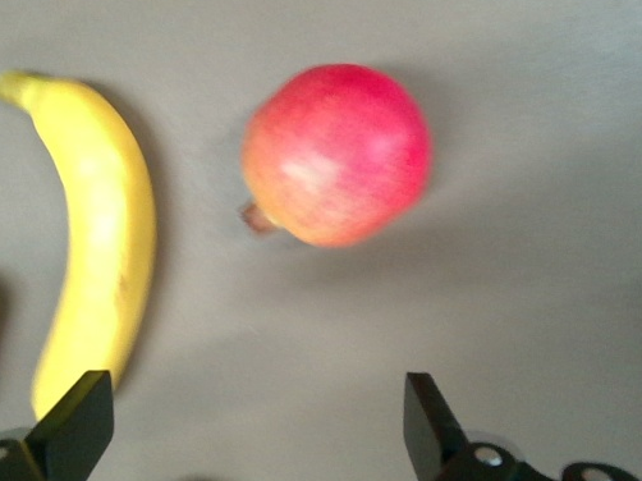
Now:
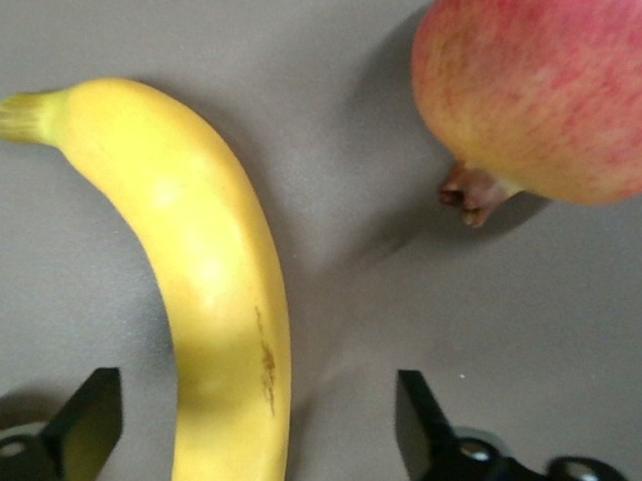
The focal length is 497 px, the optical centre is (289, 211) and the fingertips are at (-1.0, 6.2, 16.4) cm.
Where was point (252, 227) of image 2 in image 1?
[134, 203]
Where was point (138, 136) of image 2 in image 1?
[79, 128]
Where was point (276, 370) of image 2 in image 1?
[127, 291]
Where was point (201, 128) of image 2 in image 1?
[121, 133]
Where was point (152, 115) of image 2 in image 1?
[91, 117]
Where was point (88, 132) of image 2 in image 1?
[49, 113]
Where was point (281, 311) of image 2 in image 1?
[143, 257]
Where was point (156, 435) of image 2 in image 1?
[47, 310]
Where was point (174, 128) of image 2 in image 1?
[102, 129]
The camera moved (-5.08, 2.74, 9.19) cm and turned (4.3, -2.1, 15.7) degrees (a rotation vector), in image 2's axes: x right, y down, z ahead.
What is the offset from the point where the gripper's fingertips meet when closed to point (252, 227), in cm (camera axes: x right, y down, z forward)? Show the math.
Match in image 1: (134, 203)
Lens distortion: small
Corrected for the turn = (134, 203) rotated by (-4.3, 2.1, -15.7) degrees = (162, 279)
Parallax in x = 162 - 252 = -90 px
Pixels from centre = 162 - 289 = -127 px
Depth = (focal length * move right - pixels from centre * move ahead) / parallax = (497 * (-5.08) - (-127) * 9.19) / (-90) = (-2524.76 - (-1167.13)) / (-90) = -1357.63 / (-90) = 15.1 cm
Right of the camera = (x - centre x) * depth / focal length = (252 - 289) * 15.1 / 497 = -1.1 cm
Down from the camera = (y - centre y) * depth / focal length = (227 - 211) * 15.1 / 497 = 0.5 cm
From the fingertips = (right, down, depth) - fingertips = (-1.1, 0.5, 15.1) - (-1.0, 6.2, 16.4) = (-0.1, -5.7, -1.3) cm
Would the fingertips close on that exact spot? no
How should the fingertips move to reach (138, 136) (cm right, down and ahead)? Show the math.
Match in image 1: (79, 128)
Lens distortion: small
Corrected for the turn = (79, 128) rotated by (-4.3, 2.1, -15.7) degrees = (92, 222)
Parallax in y = 222 - 136 = 86 px
Pixels from centre = 222 - 211 = 11 px
Depth = (focal length * move down - pixels from centre * move ahead) / parallax = (497 * 2.74 - 11 * 9.19) / 86 = (1361.78 - 101.09) / 86 = 1260.69 / 86 = 14.7 cm
Right of the camera = (x - centre x) * depth / focal length = (138 - 289) * 14.7 / 497 = -4.5 cm
Down from the camera = (y - centre y) * depth / focal length = (136 - 211) * 14.7 / 497 = -2.2 cm
From the fingertips = (right, down, depth) - fingertips = (-4.5, -2.2, 14.7) - (-1.0, 6.2, 16.4) = (-3.5, -8.4, -1.7) cm
Would the fingertips close on that exact spot? no
